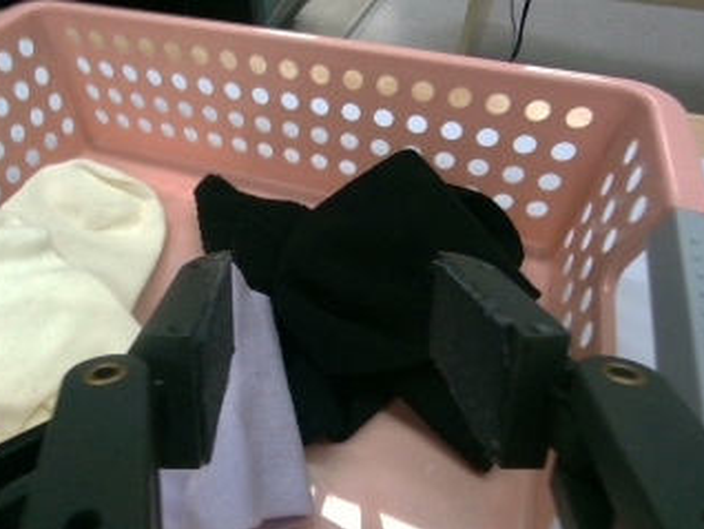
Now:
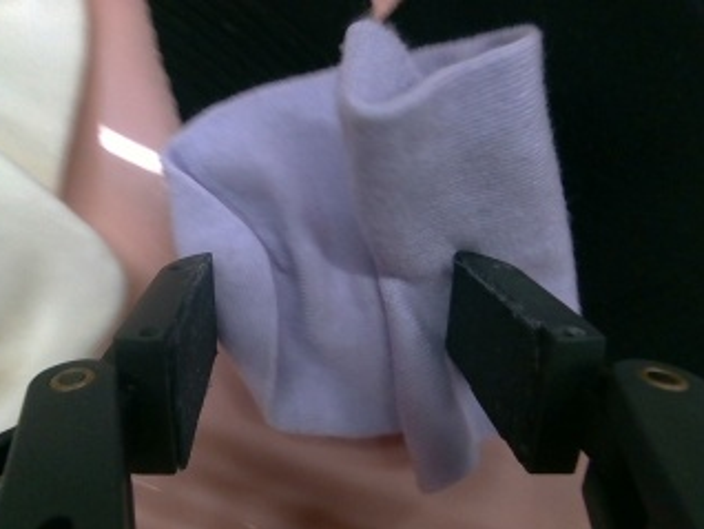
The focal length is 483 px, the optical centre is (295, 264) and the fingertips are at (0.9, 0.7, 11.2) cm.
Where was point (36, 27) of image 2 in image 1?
[138, 239]
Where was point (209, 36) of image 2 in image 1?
[227, 235]
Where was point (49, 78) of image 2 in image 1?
[140, 260]
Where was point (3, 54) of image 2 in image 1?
[119, 249]
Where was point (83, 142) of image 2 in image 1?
[149, 292]
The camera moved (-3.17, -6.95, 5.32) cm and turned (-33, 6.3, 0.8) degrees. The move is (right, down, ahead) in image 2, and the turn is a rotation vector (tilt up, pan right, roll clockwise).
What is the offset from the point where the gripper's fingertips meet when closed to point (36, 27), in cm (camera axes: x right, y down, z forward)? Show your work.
In image 1: (138, 239)
Lens distortion: small
Corrected for the turn = (138, 239) rotated by (33, -6.3, -0.8) degrees = (26, -94)
Parallax in y = -94 − 27 = -121 px
Pixels from centre = -94 − 264 = -358 px
Depth = (focal length × move down − pixels from centre × move ahead) / parallax = (483 × (-6.95) − (-358) × 5.32) / (-121) = (-3356.85 − (-1904.56)) / (-121) = -1452.29 / (-121) = 12.0 cm
Right of the camera = (x − centre x) × depth / focal length = (36 − 295) × 12.0 / 483 = -6.4 cm
Down from the camera = (y − centre y) × depth / focal length = (27 − 264) × 12.0 / 483 = -5.9 cm
Offset = (right, down, depth) − fingertips = (-6.4, -5.9, 12.0) − (0.9, 0.7, 11.2) = (-7.3, -6.6, 0.8) cm
Would the fingertips close on that exact spot? no
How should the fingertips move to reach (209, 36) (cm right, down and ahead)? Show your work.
In image 1: (227, 235)
Lens distortion: small
Corrected for the turn = (227, 235) rotated by (33, -6.3, -0.8) degrees = (144, -97)
Parallax in y = -97 − 36 = -133 px
Pixels from centre = -97 − 264 = -361 px
Depth = (focal length × move down − pixels from centre × move ahead) / parallax = (483 × (-6.95) − (-361) × 5.32) / (-133) = (-3356.85 − (-1920.52)) / (-133) = -1436.33 / (-133) = 10.8 cm
Right of the camera = (x − centre x) × depth / focal length = (209 − 295) × 10.8 / 483 = -1.9 cm
Down from the camera = (y − centre y) × depth / focal length = (36 − 264) × 10.8 / 483 = -5.1 cm
Offset = (right, down, depth) − fingertips = (-1.9, -5.1, 10.8) − (0.9, 0.7, 11.2) = (-2.8, -5.8, -0.4) cm
Would the fingertips close on that exact spot? no
